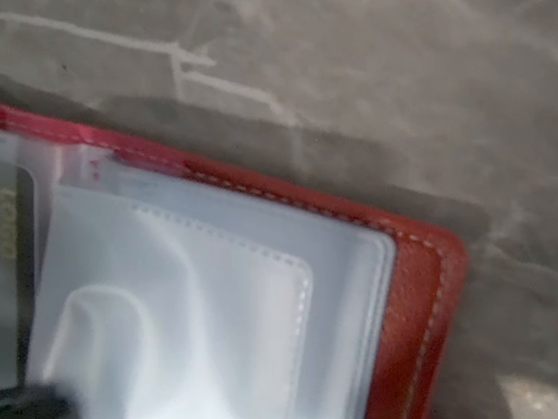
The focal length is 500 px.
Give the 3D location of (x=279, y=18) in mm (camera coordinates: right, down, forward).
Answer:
(1, -33, 92)

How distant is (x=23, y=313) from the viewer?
4.66 inches

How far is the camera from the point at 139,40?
0.103 metres

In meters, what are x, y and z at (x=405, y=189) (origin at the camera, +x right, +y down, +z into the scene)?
(0.025, -0.004, 0.093)

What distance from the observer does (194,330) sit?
4.05 inches

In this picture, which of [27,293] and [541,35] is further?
[27,293]

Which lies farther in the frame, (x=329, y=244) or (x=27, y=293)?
(x=27, y=293)

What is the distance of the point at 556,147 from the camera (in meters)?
0.082

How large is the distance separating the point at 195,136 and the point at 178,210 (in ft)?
0.050

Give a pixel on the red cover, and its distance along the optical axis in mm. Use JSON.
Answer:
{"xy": [426, 322], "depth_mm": 93}

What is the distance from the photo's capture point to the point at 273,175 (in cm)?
10.1

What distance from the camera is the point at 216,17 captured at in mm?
96

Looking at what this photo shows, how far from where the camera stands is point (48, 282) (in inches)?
4.46

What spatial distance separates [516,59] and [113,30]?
7.8 centimetres

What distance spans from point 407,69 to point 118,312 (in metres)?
0.075

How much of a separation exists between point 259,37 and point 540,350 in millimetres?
78

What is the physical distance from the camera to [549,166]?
8.3cm

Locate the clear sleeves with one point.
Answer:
[196, 344]
